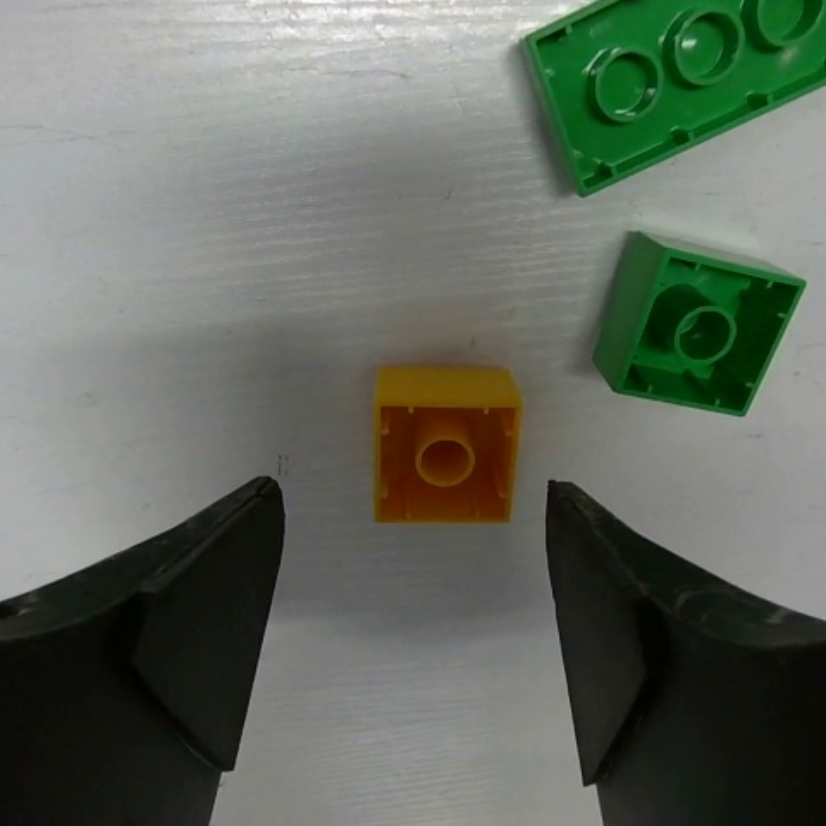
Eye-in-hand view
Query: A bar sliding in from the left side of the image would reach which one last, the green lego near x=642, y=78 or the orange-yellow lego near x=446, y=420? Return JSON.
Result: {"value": "the green lego"}
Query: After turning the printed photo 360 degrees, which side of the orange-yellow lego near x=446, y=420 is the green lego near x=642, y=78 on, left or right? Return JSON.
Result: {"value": "right"}
